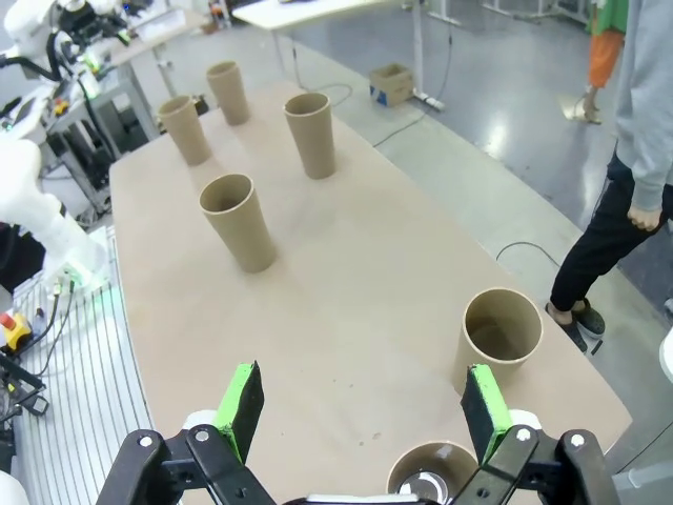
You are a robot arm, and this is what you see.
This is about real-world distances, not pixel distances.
the spot at [296, 291] distance from the spot at [395, 209]: 24 cm
the spot at [65, 383] depth: 72 cm
the spot at [185, 128] depth from viewpoint: 78 cm
d(the spot at [185, 128], the spot at [451, 128]): 194 cm
more distant of the spot at [296, 291] / the spot at [594, 240]: The spot at [594, 240]
depth to the spot at [451, 128]: 227 cm
the spot at [395, 209] or the spot at [106, 268] in front: The spot at [395, 209]
direct distance the spot at [594, 240]–the spot at [65, 383]: 147 cm
